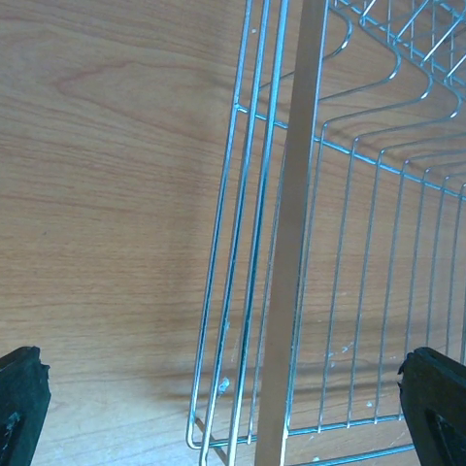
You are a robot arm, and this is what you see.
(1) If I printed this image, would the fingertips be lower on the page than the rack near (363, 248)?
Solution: Yes.
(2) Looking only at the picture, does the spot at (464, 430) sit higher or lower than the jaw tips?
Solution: Lower.
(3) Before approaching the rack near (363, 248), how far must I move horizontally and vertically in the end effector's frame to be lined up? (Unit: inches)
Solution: Right by 4.6 in, down by 2.8 in.
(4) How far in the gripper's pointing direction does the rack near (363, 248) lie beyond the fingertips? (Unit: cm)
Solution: 21.3 cm.
